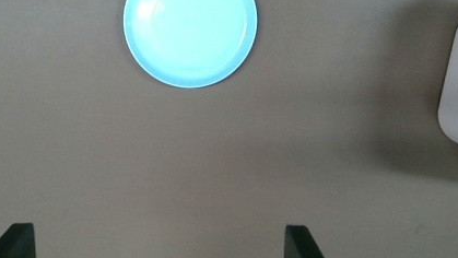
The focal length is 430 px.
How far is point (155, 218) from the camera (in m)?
0.642
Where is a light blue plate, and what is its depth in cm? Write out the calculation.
Position in the image: (190, 15)
Endpoints: (124, 20), (256, 20)
Size in pixels = 256 - 124 = 132 px
Real size ≈ 18.5 cm
Depth = focal length · real size / size in pixels = 430 · 18.5 / 132 = 60.3 cm
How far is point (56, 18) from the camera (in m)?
0.613
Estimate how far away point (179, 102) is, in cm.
62.1
